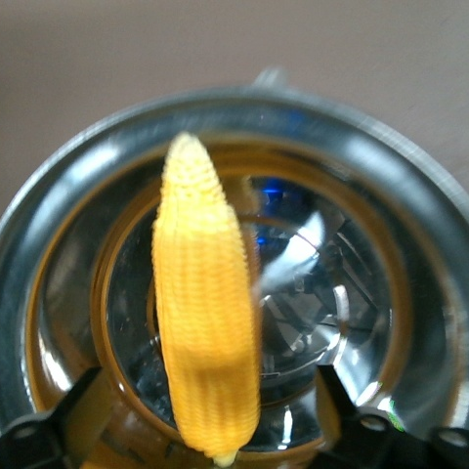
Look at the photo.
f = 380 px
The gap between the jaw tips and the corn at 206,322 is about 2 cm.
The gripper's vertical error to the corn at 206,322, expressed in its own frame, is 2 cm up.
